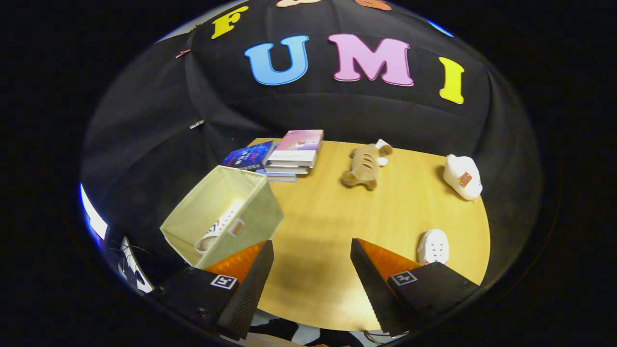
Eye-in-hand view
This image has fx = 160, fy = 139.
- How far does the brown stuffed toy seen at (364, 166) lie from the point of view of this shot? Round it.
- 0.49 m
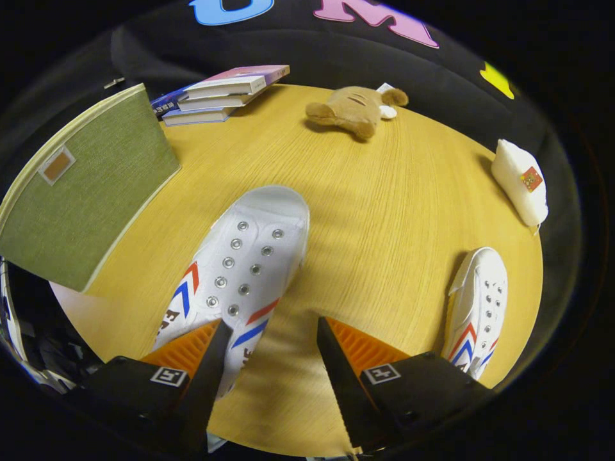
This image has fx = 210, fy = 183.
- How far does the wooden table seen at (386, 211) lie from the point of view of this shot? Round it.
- 0.24 m
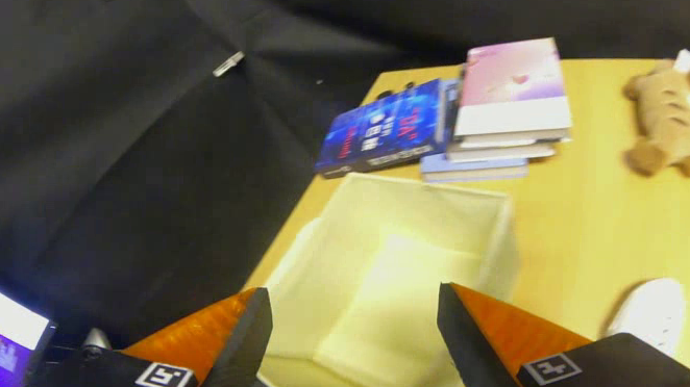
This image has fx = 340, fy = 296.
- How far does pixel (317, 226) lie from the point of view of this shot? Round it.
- 0.38 m
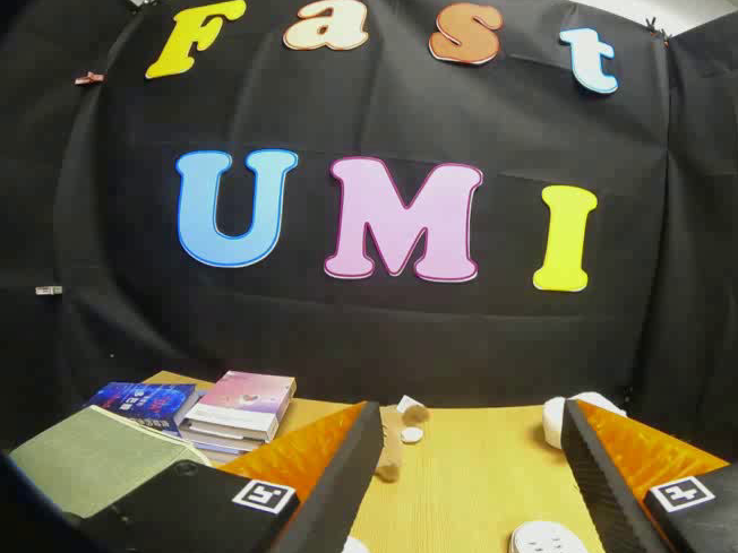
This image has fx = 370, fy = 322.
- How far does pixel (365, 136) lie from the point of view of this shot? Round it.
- 0.79 m
